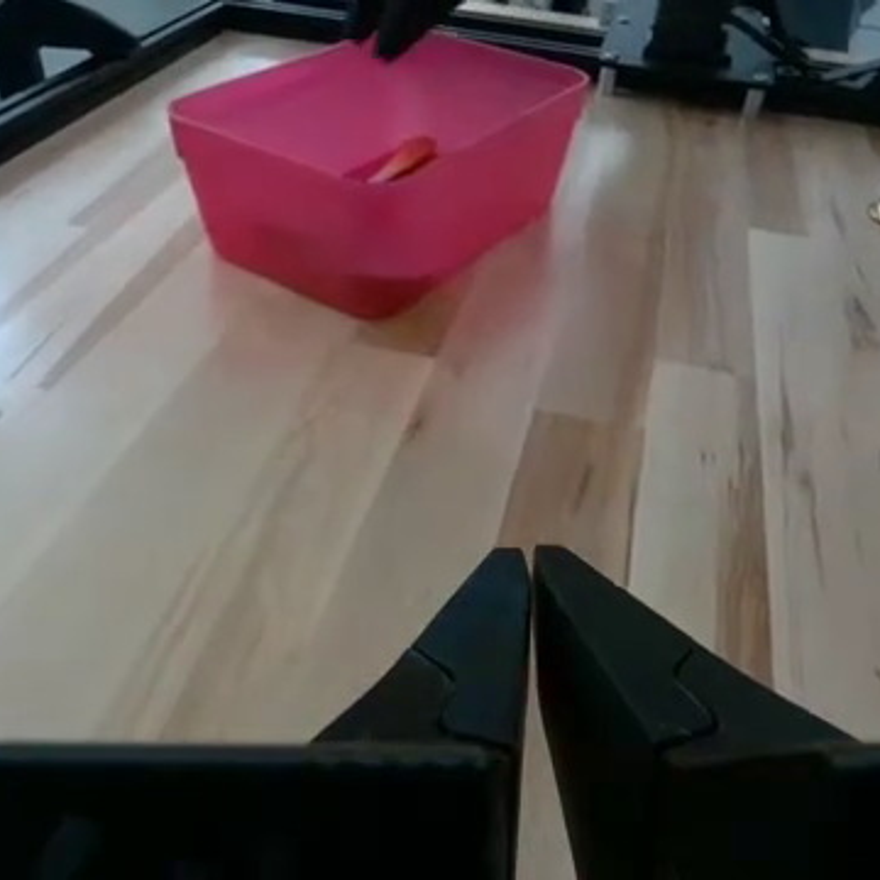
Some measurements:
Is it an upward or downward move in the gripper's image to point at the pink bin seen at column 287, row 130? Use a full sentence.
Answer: In the wrist camera frame, the gripper points at the pink bin seen at column 287, row 130 by going up.
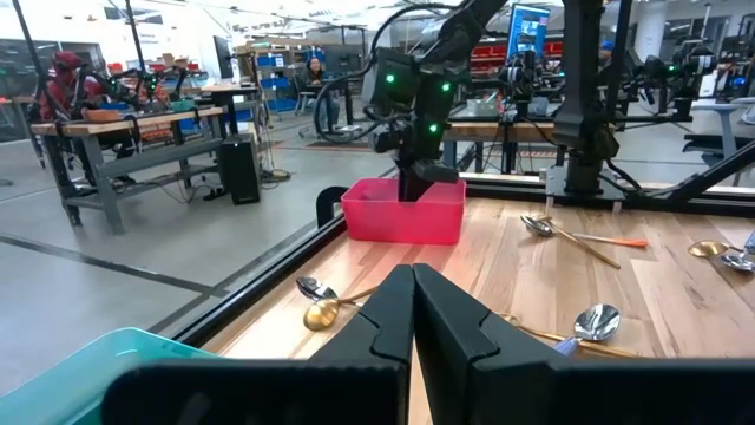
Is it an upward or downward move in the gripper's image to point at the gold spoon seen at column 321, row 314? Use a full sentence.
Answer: In the wrist camera frame, the gripper points at the gold spoon seen at column 321, row 314 by going down.
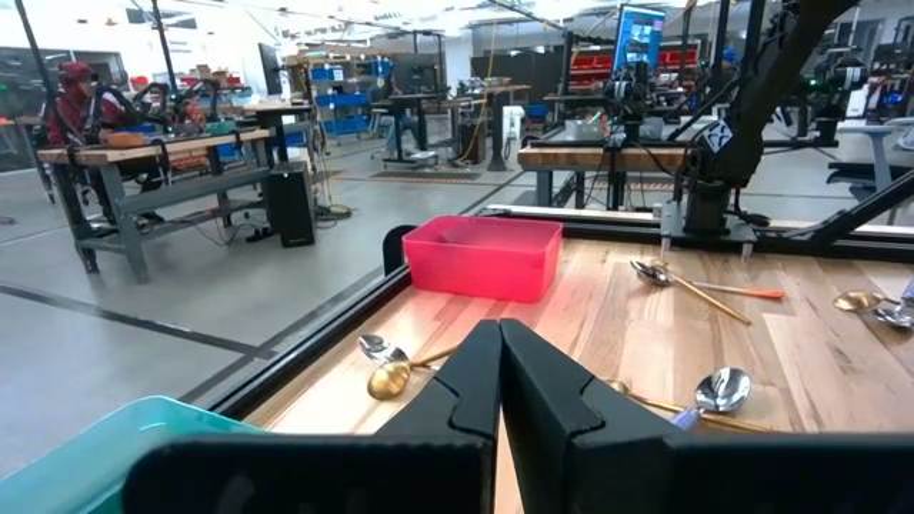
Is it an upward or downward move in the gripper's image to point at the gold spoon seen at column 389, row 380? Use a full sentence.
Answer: In the wrist camera frame, the gripper points at the gold spoon seen at column 389, row 380 by going down.
